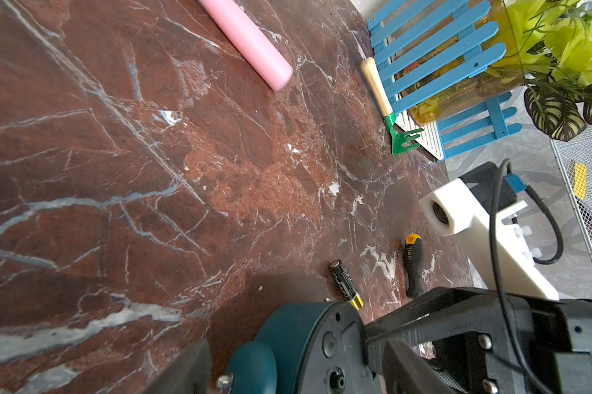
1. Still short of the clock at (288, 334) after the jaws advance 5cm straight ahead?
no
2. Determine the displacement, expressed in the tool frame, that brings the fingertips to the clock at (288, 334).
left by 0.4cm, down by 3.0cm, forward by 3.2cm
